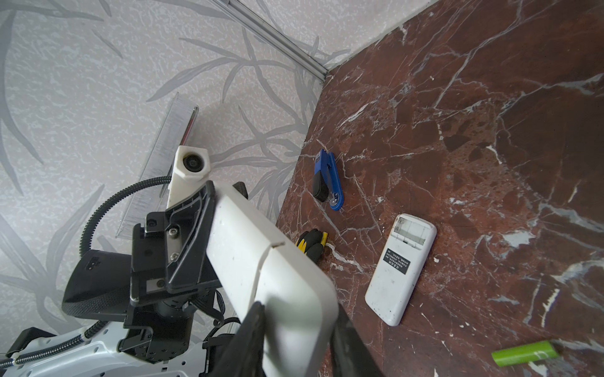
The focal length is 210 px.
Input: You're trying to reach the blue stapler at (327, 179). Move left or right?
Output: right
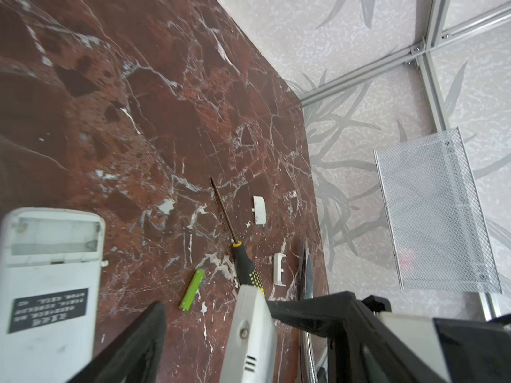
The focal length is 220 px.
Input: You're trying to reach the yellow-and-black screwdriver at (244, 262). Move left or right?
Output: left
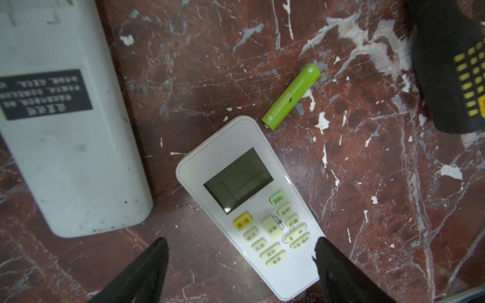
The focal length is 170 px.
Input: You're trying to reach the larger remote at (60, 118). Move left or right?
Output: left
